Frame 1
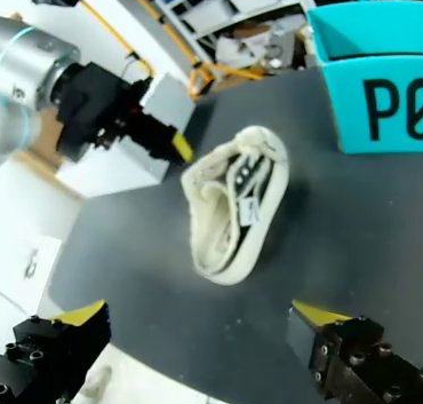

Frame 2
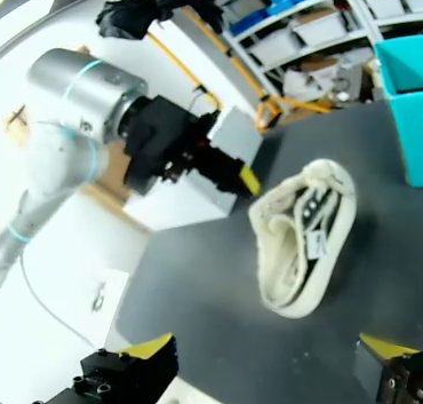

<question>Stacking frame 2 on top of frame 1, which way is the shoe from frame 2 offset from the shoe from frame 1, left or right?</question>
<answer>right</answer>
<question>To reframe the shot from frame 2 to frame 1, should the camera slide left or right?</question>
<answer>right</answer>
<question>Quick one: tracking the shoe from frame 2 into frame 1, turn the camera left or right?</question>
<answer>left</answer>
